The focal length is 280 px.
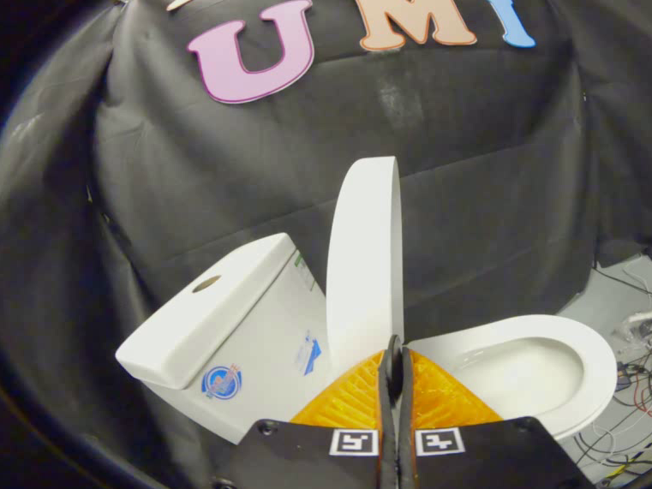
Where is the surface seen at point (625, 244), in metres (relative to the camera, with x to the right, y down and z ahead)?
(1.313, 0.000, 0.711)

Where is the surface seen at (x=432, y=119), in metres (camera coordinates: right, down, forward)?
(0.241, -0.356, 0.589)

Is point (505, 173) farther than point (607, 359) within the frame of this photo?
Yes

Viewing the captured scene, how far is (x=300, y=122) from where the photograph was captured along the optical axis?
58.3 cm

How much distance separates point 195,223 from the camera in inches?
24.85

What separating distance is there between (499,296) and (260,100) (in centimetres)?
94.2

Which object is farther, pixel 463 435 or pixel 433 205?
pixel 433 205

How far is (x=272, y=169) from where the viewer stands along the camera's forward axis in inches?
24.30

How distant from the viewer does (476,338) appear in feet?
1.461

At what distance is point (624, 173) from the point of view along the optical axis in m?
0.614

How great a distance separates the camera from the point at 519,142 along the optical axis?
24.55 inches

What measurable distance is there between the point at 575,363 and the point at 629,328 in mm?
608

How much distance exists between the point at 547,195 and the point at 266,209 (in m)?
0.839

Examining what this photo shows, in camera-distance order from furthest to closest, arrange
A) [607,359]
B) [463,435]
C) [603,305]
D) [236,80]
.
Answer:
[603,305] > [236,80] > [607,359] > [463,435]

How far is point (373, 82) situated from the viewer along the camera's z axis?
0.548m

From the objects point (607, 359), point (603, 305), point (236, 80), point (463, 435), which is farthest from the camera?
point (603, 305)

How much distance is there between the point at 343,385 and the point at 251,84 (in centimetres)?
67.6

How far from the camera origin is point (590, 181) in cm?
65.0

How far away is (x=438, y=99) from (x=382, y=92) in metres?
0.144

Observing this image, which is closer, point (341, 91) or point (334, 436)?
point (334, 436)

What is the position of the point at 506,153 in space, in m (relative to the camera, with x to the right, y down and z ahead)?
(0.494, -0.305, 0.634)

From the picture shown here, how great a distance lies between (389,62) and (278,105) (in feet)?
0.934

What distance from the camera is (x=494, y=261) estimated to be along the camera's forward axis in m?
0.729
